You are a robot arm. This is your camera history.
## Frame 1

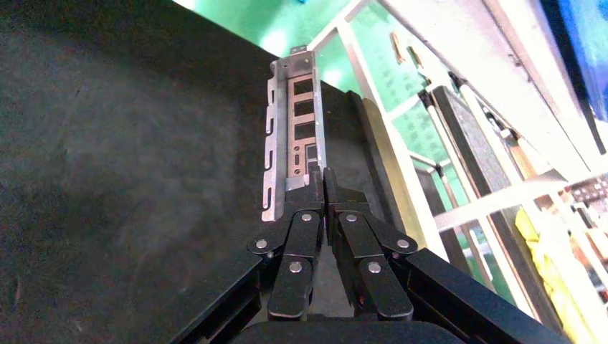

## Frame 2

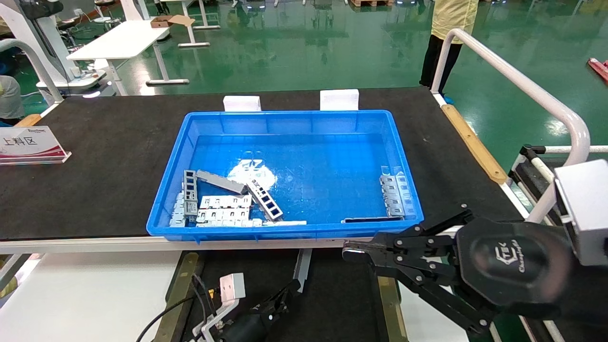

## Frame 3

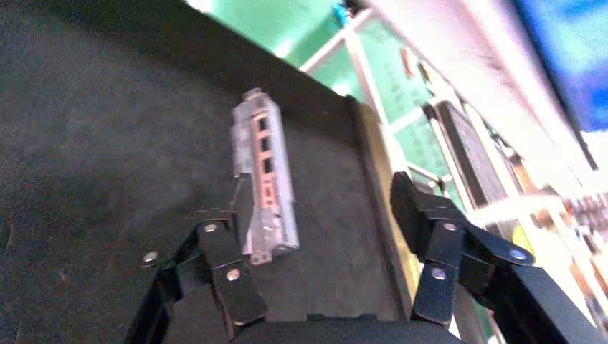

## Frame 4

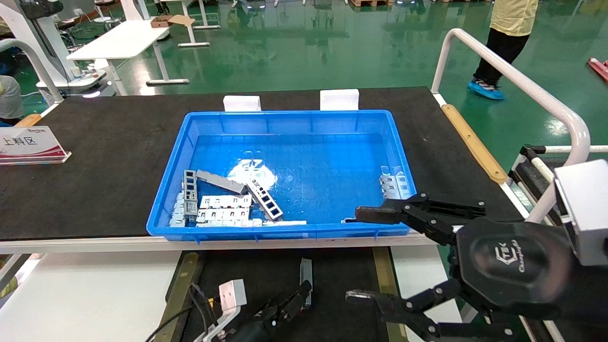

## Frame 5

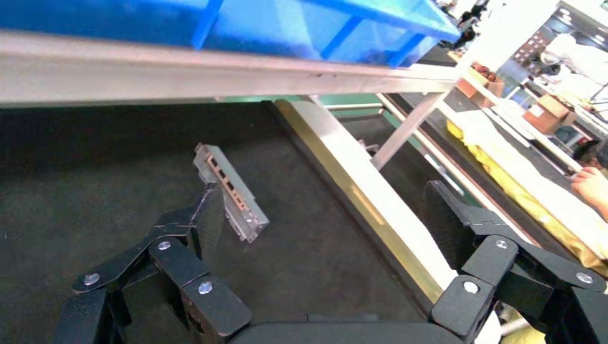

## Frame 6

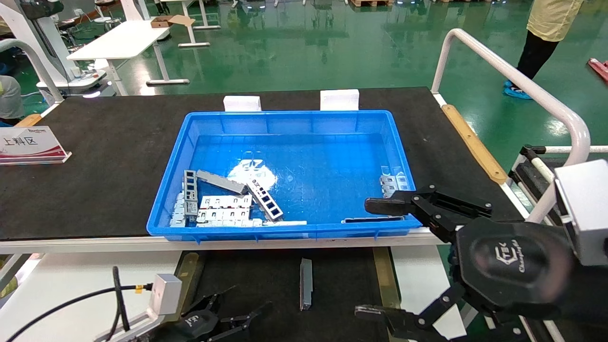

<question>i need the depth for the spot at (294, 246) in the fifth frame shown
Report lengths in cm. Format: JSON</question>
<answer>{"result_cm": 38.0}</answer>
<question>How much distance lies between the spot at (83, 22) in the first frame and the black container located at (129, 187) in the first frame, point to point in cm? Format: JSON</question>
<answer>{"result_cm": 11.1}</answer>
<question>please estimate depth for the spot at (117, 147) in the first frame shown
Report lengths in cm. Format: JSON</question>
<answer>{"result_cm": 17.1}</answer>
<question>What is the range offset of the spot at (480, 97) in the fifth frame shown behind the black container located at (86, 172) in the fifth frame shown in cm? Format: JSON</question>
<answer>{"result_cm": 118.3}</answer>
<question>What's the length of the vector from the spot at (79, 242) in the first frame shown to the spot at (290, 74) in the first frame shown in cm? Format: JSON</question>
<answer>{"result_cm": 16.4}</answer>
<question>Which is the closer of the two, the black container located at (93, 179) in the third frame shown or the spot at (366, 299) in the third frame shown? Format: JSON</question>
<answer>{"result": "black container located at (93, 179) in the third frame shown"}</answer>
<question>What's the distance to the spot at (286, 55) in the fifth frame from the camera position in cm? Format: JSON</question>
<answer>{"result_cm": 26.4}</answer>
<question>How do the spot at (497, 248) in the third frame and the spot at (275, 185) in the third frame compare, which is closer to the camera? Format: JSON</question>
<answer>{"result": "spot at (497, 248) in the third frame"}</answer>
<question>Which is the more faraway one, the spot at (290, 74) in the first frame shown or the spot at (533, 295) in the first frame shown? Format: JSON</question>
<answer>{"result": "spot at (533, 295) in the first frame shown"}</answer>
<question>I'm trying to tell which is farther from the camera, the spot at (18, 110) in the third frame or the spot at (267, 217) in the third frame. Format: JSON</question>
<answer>{"result": "spot at (267, 217) in the third frame"}</answer>
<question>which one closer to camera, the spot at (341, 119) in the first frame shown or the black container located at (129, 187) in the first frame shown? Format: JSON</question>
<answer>{"result": "black container located at (129, 187) in the first frame shown"}</answer>
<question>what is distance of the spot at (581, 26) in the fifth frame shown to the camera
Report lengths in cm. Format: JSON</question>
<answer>{"result_cm": 306.1}</answer>
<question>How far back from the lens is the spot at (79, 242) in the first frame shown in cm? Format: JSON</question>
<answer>{"result_cm": 14.1}</answer>
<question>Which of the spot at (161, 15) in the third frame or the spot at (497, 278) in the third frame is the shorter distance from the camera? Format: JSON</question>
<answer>{"result": "spot at (497, 278) in the third frame"}</answer>
